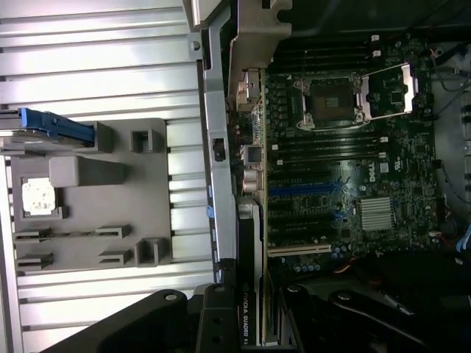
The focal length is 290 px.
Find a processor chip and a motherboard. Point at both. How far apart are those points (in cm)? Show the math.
Processor chip: pixel (37, 197), depth ≈ 39.0 cm
Motherboard: pixel (338, 147), depth ≈ 39.8 cm
Difference across the image ≈ 41.8 cm
Depth difference = 39.8 - 39.0 = 0.8 cm
Distance = √(difference across the image² + depth difference²) = √(41.8² + 0.8²) = 41.8 cm
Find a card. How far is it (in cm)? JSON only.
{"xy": [248, 251], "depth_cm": 14.4}
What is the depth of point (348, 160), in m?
0.400
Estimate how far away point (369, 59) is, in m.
0.393
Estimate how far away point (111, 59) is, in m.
0.410
